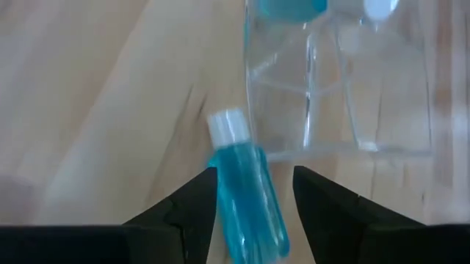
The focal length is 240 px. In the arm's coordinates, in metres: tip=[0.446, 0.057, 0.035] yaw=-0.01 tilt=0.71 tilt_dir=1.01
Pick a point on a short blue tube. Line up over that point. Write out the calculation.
Short blue tube: pixel (246, 202)
Going straight down, the gripper lands at: (232, 179)
Offset right in the image ≈ 0.008 m
Offset up in the image ≈ -0.013 m
Image right, in the arm's axes = (cos(yaw), sin(yaw)) = (cos(-0.01), sin(-0.01)) = (1.000, -0.010)
Image up, in the arm's axes = (-sin(yaw), cos(yaw)) = (0.010, 1.000)
Move = offset right * image right + offset up * image up = 0.008 * (1.000, -0.010) + (-0.013) * (0.010, 1.000) = (0.008, -0.013) m
Goal = tip + move = (0.446, 0.057) + (0.008, -0.013) = (0.454, 0.044) m
Distance to move = sqrt(0.008^2 + (-0.013)^2) = 0.015 m
Lined up already (within 0.02 m)? 0.015 < 0.02, so yes
